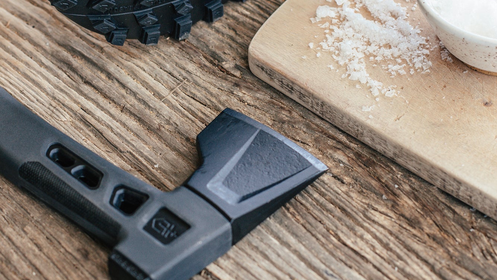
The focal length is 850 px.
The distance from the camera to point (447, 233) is 53.1 cm.
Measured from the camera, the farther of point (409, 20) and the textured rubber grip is point (409, 20).
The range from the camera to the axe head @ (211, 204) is 51.5 cm.
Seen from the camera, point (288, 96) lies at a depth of 60.4 cm.
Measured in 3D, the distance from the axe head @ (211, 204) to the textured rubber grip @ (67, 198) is 8.8 cm.
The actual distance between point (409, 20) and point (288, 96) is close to 10.9 cm.
